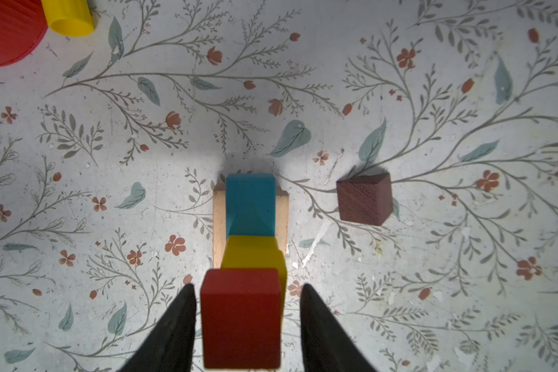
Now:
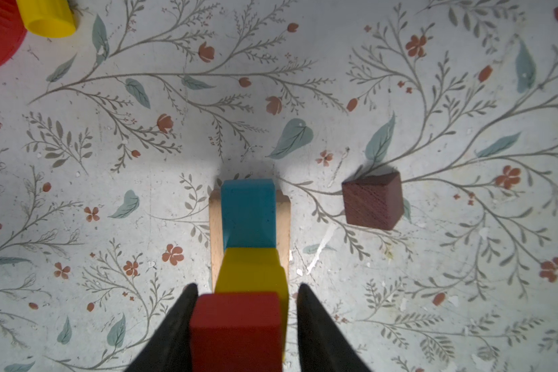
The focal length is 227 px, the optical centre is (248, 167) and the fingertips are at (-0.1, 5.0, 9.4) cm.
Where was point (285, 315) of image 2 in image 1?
[283, 291]
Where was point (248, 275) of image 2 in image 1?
[250, 256]
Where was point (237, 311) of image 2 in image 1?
[241, 283]
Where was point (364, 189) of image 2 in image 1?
[356, 187]
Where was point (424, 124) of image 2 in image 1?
[412, 130]
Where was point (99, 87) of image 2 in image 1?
[113, 84]
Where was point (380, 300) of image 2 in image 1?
[370, 294]
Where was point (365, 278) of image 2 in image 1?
[356, 272]
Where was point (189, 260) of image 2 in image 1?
[191, 251]
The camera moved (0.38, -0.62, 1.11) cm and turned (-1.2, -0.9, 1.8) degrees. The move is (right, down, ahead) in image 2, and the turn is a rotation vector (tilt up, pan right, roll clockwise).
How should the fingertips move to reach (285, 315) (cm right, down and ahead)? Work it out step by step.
In image 1: (283, 291)
Lens distortion: small
With the camera's turn undone = (283, 291) rotated by (1.2, 0.9, -1.8) degrees = (290, 284)
Parallax in y = 284 - 315 = -31 px
Pixels from centre = 284 - 167 = 117 px
Depth = (focal length · move down - pixels from centre · move ahead) / parallax = (227 · (-0.62) - 117 · 1.11) / (-31) = (-140.74 - 129.87) / (-31) = -270.61 / (-31) = 8.7 cm
Right of the camera ≈ 1.5 cm
Down from the camera ≈ 5.3 cm
From the fingertips = (right, down, depth) - fingertips = (1.5, 5.3, 8.7) - (-0.1, 5.0, 9.4) = (1.6, 0.3, -0.7) cm
Between the fingers? yes
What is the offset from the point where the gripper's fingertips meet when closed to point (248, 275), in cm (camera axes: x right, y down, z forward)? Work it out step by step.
In image 1: (250, 256)
Lens distortion: small
With the camera's turn undone = (250, 256) rotated by (1.2, 0.9, -1.8) degrees = (256, 250)
Parallax in y = 250 - 275 = -25 px
Pixels from centre = 250 - 167 = 83 px
Depth = (focal length · move down - pixels from centre · move ahead) / parallax = (227 · (-0.62) - 83 · 1.11) / (-25) = (-140.74 - 92.13) / (-25) = -232.87 / (-25) = 9.3 cm
Right of the camera ≈ 0.0 cm
Down from the camera ≈ 4.2 cm
From the fingertips = (right, down, depth) - fingertips = (0.0, 4.2, 9.3) - (-0.1, 5.0, 9.4) = (0.1, -0.8, -0.1) cm
Between the fingers? yes
